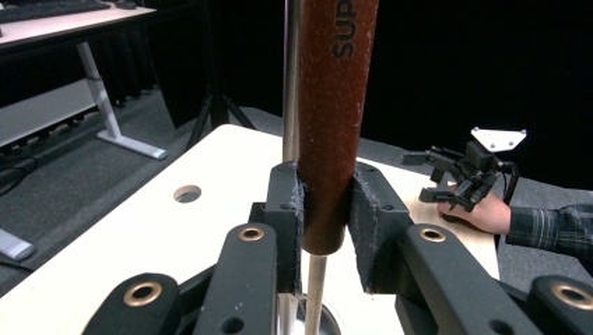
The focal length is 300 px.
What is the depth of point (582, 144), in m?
1.314
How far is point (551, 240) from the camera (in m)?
0.457
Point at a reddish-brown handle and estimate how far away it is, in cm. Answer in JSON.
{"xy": [339, 21], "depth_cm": 7.1}
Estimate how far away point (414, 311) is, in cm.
6.8
